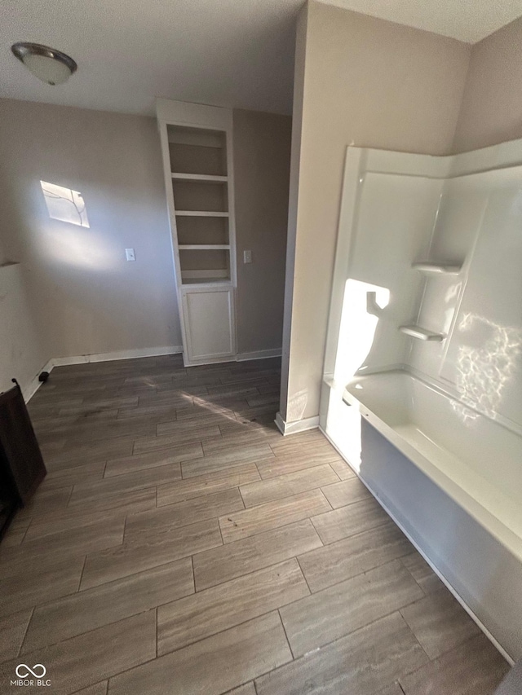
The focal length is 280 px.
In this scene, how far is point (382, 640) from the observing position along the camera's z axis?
1053 mm

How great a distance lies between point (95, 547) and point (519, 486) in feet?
7.03

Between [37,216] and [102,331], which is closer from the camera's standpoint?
[37,216]

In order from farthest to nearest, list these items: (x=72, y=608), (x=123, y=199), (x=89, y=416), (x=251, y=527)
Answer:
(x=123, y=199)
(x=89, y=416)
(x=251, y=527)
(x=72, y=608)

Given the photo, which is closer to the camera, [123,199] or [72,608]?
[72,608]

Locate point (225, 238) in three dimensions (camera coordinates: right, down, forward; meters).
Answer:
(-0.39, -1.19, 3.05)

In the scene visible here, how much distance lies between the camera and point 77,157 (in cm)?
257

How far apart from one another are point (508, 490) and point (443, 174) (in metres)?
1.89

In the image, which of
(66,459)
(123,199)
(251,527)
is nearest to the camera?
(251,527)

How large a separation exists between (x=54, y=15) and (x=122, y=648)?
9.13 ft

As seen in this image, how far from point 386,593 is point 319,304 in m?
1.49

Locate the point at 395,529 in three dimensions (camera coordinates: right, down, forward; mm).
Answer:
(694, 935, 1444)

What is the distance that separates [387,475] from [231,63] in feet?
8.74

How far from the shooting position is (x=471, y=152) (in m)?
1.63

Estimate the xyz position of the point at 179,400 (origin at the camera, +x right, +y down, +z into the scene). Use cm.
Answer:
(-73, 47, 250)

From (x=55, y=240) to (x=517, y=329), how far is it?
371 cm

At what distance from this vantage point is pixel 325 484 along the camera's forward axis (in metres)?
1.70

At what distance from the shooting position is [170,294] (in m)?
3.22

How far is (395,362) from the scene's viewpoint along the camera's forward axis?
2195mm

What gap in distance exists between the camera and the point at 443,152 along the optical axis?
1.78m

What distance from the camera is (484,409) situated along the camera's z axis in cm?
167

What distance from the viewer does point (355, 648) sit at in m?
1.03

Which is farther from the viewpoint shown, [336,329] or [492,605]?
[336,329]
